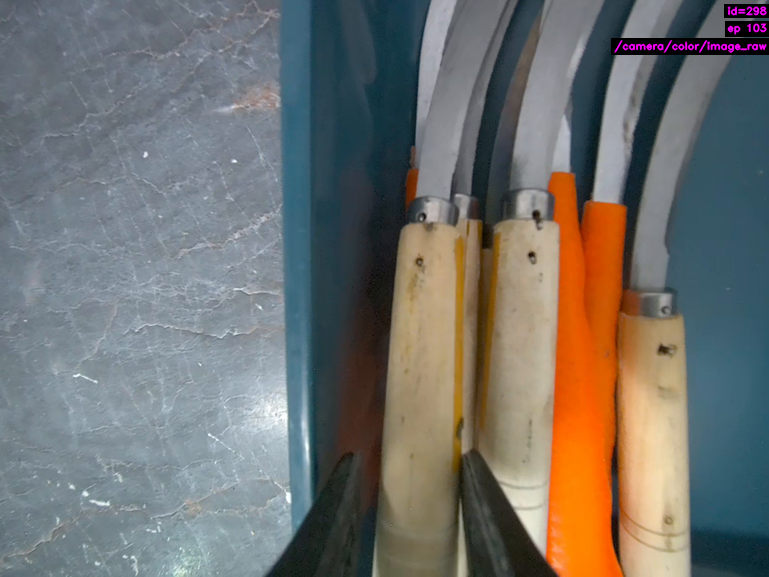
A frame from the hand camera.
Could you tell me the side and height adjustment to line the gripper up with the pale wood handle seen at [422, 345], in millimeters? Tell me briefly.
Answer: Shift 2 mm right and 34 mm up.
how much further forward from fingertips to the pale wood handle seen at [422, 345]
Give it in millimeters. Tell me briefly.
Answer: Roughly 10 mm ahead of the tips.
